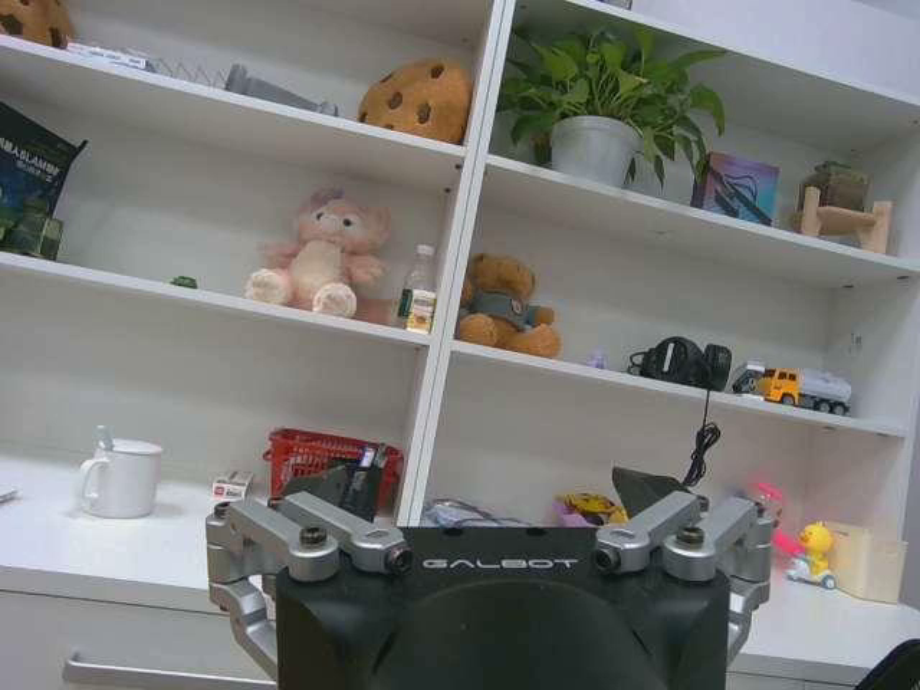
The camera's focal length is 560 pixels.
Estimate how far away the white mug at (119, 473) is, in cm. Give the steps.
True span ≈ 10.2 cm
Edges: (114, 516), (123, 441)
Span in the image = sqrt((123 - 114)^2 + (516 - 441)^2) = 76 px
Distance = focal length * true span / span in the image = 560 * 10.2 / 76 = 75.2 cm
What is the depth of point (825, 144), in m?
1.378
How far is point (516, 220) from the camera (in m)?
1.262
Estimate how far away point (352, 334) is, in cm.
106.1
